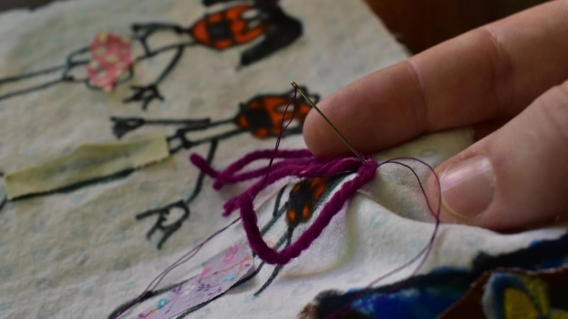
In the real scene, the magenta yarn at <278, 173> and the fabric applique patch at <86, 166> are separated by 6.6 centimeters, point to point.
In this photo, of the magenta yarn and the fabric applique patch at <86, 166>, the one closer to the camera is the magenta yarn.
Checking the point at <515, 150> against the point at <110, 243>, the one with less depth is the point at <515, 150>.
